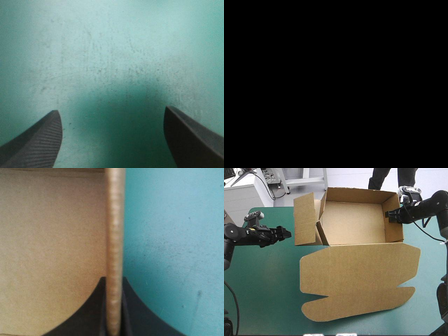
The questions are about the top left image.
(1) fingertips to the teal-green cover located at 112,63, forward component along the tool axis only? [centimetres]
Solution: 25.7 cm.
